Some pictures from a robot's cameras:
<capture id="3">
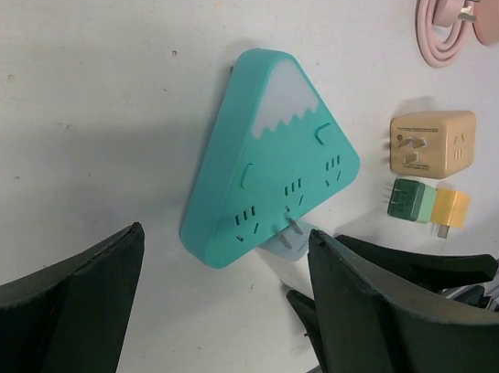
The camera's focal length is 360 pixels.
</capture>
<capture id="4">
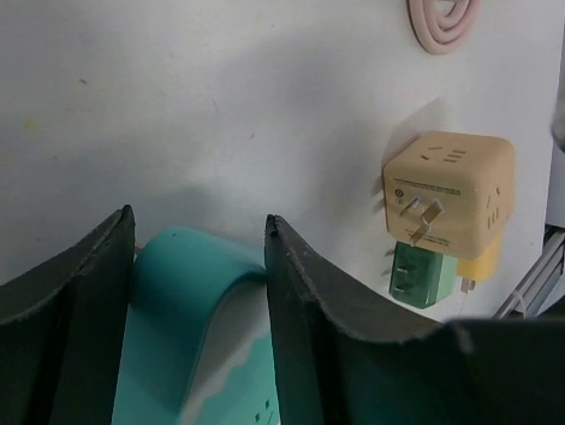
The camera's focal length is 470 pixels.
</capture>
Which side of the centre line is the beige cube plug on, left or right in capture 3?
right
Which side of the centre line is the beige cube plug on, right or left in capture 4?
right
